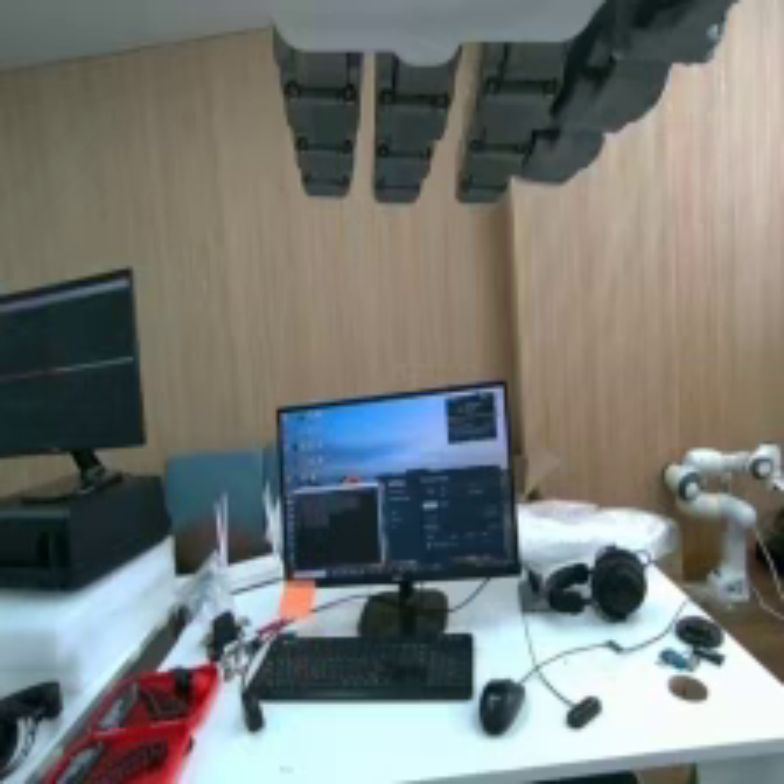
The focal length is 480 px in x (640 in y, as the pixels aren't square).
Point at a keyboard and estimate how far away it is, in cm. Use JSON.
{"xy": [292, 666], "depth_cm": 98.3}
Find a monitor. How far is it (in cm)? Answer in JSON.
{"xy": [404, 491], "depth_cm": 109.8}
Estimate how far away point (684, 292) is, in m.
2.62
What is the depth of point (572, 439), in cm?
259.3
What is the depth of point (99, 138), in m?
2.76
